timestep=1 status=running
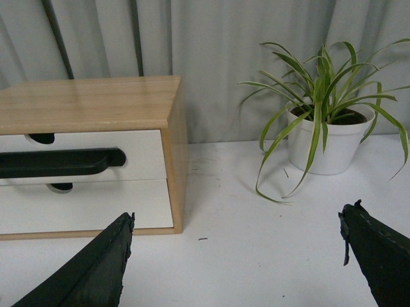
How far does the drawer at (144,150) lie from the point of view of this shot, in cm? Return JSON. {"estimate_cm": 35.1}
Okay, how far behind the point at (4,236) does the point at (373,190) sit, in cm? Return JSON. {"estimate_cm": 8.7}
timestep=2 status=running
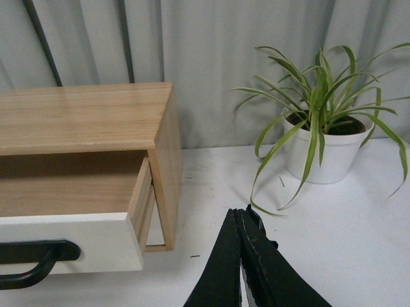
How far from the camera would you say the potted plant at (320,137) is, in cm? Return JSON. {"estimate_cm": 48.4}
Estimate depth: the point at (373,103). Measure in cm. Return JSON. {"estimate_cm": 57.8}
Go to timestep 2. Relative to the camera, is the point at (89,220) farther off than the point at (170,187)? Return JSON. {"estimate": false}
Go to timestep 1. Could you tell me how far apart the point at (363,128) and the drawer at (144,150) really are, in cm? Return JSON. {"estimate_cm": 44.1}
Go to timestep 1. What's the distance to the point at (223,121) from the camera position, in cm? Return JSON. {"estimate_cm": 69.9}
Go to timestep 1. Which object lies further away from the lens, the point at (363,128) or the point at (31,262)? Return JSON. {"estimate": "point at (363,128)"}
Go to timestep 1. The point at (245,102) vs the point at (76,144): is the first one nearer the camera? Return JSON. {"estimate": false}
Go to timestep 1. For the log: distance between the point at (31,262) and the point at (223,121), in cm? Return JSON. {"estimate_cm": 51.5}
